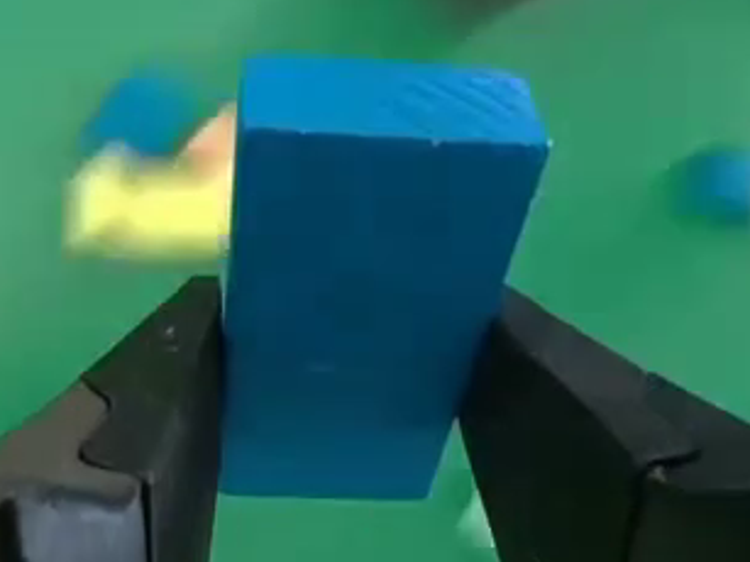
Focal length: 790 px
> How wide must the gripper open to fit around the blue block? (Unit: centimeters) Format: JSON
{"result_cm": 3.0}
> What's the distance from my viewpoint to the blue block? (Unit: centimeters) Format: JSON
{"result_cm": 8.5}
